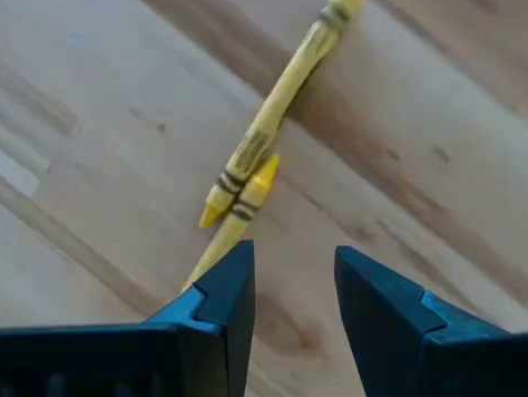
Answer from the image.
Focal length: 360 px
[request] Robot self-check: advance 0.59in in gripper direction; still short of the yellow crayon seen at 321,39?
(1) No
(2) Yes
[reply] 2
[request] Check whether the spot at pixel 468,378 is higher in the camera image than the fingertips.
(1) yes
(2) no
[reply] 2
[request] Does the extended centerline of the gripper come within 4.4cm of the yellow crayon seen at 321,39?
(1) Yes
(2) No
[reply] 2
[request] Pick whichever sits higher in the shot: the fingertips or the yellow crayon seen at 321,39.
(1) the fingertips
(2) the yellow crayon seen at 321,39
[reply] 2
